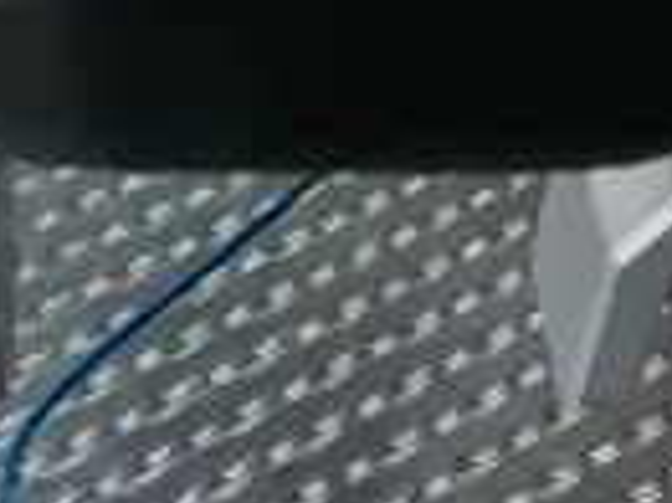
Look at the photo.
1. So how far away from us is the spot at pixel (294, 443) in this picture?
0.394 m
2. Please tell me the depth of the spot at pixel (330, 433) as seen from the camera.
0.398 m
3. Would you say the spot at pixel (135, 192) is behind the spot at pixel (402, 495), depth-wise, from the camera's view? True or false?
true
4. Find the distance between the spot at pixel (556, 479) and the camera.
0.398 m
